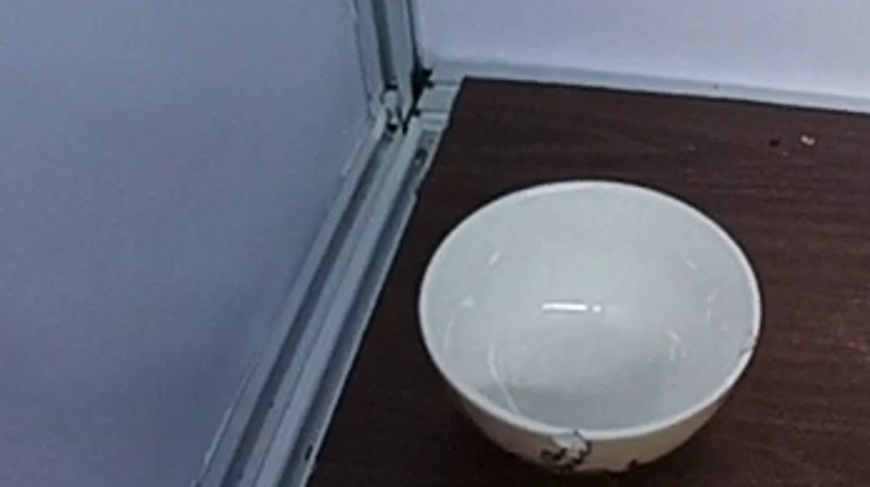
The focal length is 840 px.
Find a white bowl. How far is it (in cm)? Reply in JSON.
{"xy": [593, 310], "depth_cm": 32.6}
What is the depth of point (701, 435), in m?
0.31
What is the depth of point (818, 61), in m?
0.49
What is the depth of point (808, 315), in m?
0.35
